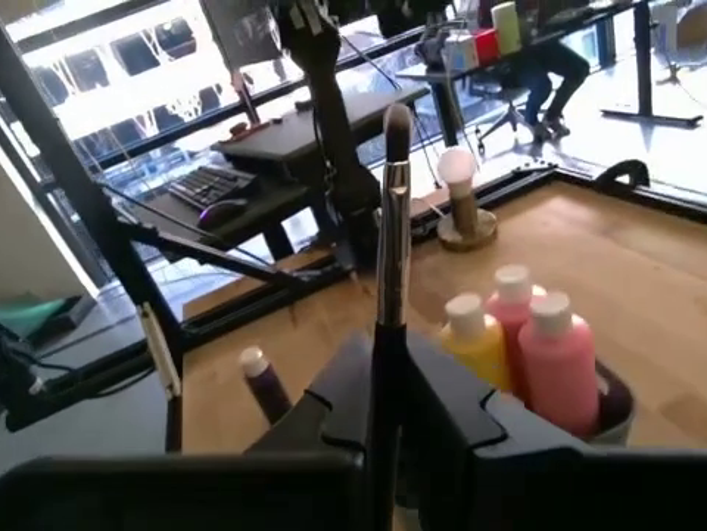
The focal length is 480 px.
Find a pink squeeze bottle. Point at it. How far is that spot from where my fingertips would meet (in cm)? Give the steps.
Where the fingertips would meet: pixel (392, 347), depth ≈ 10.9 cm
Pink squeeze bottle: pixel (557, 341), depth ≈ 33.2 cm
Ahead = object depth − fingertip depth = 33.2 − 10.9 = 22.3 cm
Right of the fingertips ≈ 13.7 cm
Down from the fingertips ≈ 3.4 cm
Total distance = √(ahead² + right² + down²) = √(22.3² + 13.7² + 3.4²) = 26.4 cm
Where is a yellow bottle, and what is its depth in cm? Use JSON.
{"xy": [472, 332], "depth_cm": 36.1}
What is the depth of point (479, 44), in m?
2.288
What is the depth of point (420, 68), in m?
2.814
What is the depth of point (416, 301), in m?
0.685
